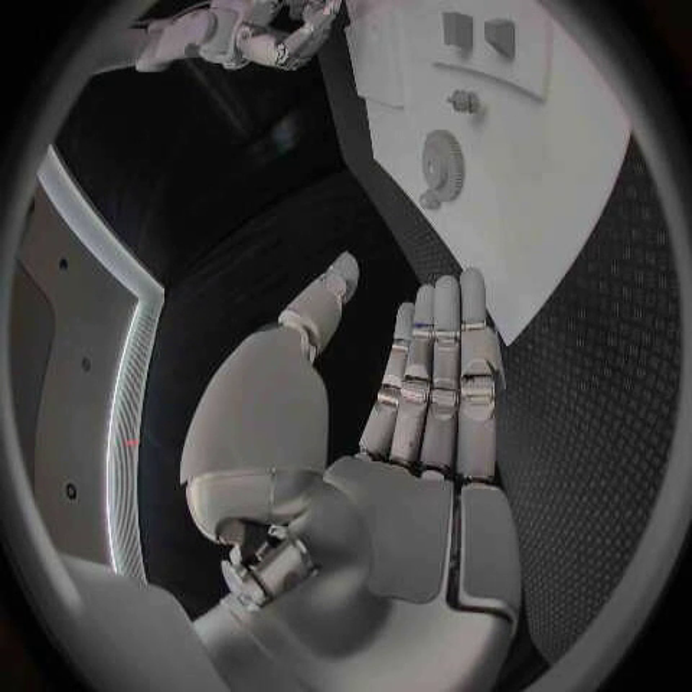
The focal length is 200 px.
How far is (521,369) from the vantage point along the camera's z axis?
0.155m

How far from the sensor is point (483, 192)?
0.128 metres

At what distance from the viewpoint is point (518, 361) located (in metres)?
0.157

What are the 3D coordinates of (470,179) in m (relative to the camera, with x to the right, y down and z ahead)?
(0.110, -0.121, 0.136)

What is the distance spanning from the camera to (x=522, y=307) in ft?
0.426

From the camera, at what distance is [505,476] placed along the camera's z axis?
213mm

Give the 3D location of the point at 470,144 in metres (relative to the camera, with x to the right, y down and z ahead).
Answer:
(0.103, -0.137, 0.115)

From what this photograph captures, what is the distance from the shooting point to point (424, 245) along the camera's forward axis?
0.300m

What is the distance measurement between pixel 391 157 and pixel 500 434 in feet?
1.267

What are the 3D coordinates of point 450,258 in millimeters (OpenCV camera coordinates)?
(136, -94, 238)

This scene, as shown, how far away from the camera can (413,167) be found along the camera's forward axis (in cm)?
22.5

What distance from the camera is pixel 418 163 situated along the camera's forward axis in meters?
0.206

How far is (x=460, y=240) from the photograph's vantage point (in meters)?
0.194
